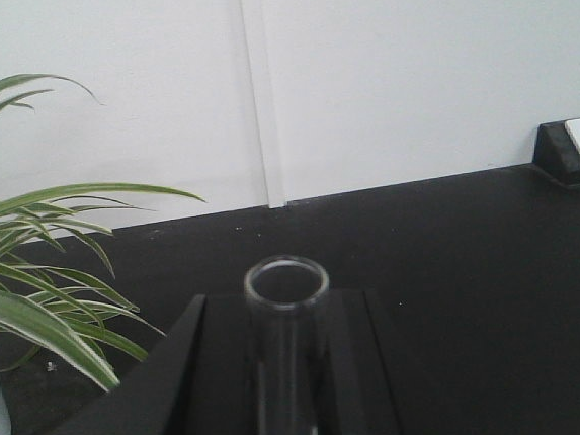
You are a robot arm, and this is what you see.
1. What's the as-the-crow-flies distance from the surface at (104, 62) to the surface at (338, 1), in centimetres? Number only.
33
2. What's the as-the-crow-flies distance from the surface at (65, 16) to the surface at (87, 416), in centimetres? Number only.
68
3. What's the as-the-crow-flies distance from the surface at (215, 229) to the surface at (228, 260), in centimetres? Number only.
9
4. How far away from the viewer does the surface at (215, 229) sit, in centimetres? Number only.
77
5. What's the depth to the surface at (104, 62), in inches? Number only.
26
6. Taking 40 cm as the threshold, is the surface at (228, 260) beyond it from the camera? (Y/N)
Y
